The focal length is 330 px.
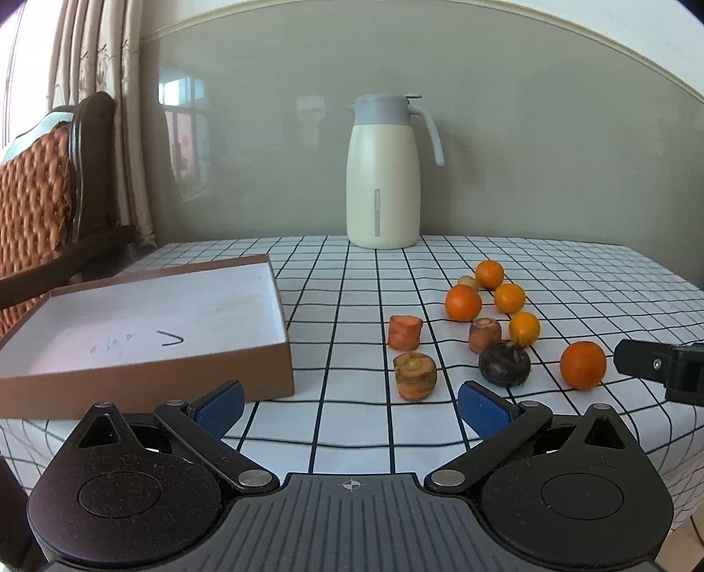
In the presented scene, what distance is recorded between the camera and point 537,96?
53.5 cm

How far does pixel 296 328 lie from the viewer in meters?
0.327

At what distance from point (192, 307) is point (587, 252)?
28.65 inches

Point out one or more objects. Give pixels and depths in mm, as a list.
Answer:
- large orange [582,364]: 206 mm
- dark round fruit [504,363]: 226 mm
- open brown box [145,365]: 189 mm
- cream thermos jug [382,174]: 508 mm

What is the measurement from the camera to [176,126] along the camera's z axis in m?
0.598

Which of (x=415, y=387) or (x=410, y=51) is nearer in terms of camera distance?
(x=415, y=387)

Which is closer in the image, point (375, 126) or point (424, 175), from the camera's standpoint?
point (375, 126)

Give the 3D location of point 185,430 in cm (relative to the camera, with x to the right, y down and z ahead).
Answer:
(-4.5, 3.4, 7.6)

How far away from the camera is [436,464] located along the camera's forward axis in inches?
6.83

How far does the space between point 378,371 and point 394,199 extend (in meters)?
0.351

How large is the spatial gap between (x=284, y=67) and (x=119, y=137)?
1.364ft

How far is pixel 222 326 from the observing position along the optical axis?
323 millimetres

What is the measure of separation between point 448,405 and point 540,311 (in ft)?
0.678

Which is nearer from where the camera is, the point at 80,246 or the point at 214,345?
the point at 214,345

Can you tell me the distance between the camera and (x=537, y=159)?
1.961ft

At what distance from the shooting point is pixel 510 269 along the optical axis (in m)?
0.469

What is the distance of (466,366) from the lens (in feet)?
0.849

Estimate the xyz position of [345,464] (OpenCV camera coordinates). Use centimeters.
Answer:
(-0.4, 9.4, 17.7)
